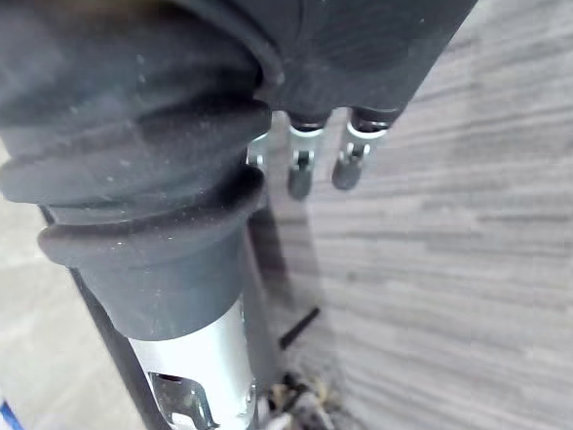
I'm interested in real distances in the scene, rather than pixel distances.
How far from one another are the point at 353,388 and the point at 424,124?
0.98 meters

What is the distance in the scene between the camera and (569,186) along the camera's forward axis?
511 millimetres

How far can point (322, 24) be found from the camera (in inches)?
2.12

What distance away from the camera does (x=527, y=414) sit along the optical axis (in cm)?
71.2

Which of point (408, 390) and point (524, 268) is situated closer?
point (524, 268)

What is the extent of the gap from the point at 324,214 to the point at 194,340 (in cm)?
81.3

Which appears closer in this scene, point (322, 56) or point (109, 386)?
point (322, 56)

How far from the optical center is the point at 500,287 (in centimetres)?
64.5

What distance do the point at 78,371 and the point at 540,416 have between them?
100.5cm

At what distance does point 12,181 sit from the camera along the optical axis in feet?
0.16

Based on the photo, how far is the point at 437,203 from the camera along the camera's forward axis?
0.66 meters

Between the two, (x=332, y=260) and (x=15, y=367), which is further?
(x=332, y=260)

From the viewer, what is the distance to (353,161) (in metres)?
0.14

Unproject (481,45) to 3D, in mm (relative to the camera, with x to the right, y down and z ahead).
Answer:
(329, -285, 514)

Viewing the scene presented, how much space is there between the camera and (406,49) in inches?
2.50

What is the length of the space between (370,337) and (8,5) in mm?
1051

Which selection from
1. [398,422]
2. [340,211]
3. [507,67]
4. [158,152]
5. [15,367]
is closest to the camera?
[158,152]

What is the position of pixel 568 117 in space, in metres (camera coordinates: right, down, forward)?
(0.446, -0.154, 0.480)

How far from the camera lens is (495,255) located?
62.8 centimetres

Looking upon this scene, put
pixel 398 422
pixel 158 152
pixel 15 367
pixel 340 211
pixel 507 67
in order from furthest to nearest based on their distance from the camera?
pixel 398 422
pixel 340 211
pixel 507 67
pixel 15 367
pixel 158 152

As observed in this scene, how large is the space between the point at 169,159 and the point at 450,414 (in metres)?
1.13

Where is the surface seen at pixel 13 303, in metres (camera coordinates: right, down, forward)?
(-0.411, 0.133, 0.421)

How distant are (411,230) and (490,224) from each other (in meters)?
0.16
